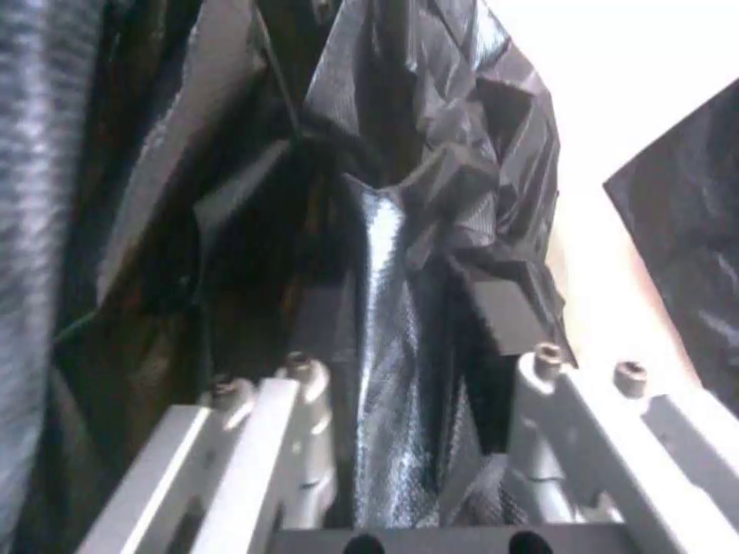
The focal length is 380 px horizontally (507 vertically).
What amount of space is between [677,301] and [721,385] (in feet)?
0.216

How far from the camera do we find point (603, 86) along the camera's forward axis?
0.443 metres

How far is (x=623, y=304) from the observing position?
16.42 inches

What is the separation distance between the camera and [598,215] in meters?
0.440

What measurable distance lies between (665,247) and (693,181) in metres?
0.051

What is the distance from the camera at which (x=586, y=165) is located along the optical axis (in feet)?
1.483

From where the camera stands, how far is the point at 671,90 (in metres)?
0.396

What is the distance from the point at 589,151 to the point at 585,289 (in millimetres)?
125

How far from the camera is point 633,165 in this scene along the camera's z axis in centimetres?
37.2

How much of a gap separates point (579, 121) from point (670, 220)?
147 millimetres

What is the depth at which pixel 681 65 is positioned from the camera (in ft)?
1.282

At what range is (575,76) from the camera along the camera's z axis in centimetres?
46.8

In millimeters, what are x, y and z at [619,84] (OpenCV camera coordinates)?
(287, -168, 431)

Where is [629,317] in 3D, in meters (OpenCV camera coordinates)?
(0.285, 0.033, 0.412)

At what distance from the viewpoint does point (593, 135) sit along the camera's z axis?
449 millimetres

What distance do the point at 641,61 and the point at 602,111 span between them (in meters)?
0.051

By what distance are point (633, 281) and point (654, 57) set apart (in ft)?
0.609

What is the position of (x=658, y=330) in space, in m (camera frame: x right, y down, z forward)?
(0.302, 0.042, 0.393)
